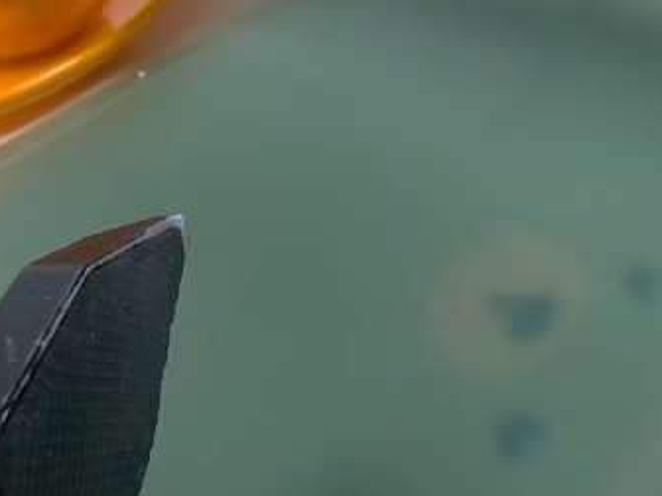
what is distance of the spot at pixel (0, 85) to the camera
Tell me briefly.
26.8 cm or so.
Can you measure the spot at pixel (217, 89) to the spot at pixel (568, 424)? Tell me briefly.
15.4 cm or so.
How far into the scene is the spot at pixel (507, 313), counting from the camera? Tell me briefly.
Estimated at 19.1 cm.
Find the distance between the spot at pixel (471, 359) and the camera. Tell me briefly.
The camera is 18.4 cm from the spot at pixel (471, 359).
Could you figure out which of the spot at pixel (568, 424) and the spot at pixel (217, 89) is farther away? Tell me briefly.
The farther one is the spot at pixel (217, 89).
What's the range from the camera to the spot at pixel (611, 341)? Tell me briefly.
Its depth is about 18.4 cm.
